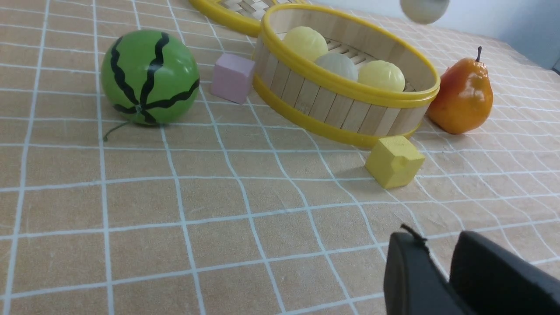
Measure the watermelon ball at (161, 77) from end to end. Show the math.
True size ≈ 7.1 cm
Edges: (101, 77), (199, 77)
Apparent size = 199 - 101 = 98 px
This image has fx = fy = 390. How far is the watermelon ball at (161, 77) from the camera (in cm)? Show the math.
Depth = focal length * true size / apparent size = 390 * 7.1 / 98 = 28.3 cm
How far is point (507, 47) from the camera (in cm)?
101.3
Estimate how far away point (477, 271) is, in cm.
9.9
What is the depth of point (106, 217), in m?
0.251
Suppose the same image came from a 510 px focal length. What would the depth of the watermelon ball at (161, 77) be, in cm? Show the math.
Depth = focal length * true size / apparent size = 510 * 7.1 / 98 = 36.9 cm
